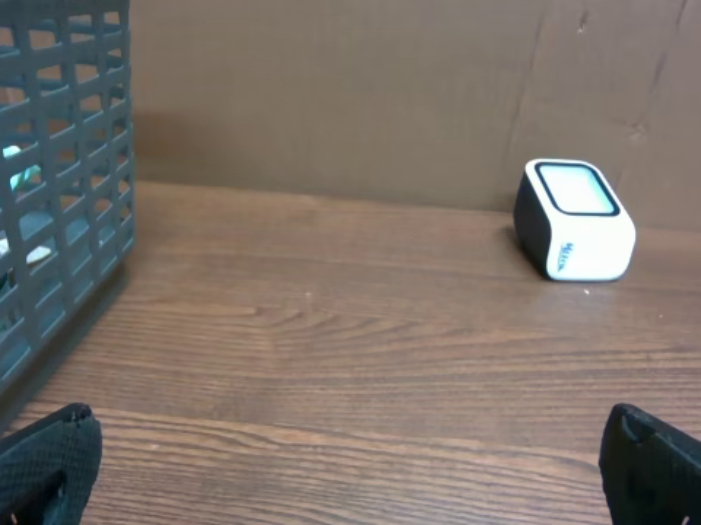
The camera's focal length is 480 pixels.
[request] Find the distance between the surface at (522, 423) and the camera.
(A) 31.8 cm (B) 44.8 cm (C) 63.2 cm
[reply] A
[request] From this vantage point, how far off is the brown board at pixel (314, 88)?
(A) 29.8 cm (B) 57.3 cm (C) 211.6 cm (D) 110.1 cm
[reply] B
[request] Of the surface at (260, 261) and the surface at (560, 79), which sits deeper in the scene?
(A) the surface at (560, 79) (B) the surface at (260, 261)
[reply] A
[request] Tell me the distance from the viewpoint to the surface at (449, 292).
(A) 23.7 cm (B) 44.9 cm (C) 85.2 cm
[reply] B
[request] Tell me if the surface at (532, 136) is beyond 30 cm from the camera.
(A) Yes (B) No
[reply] A
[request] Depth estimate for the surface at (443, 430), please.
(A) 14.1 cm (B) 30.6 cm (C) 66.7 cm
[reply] B
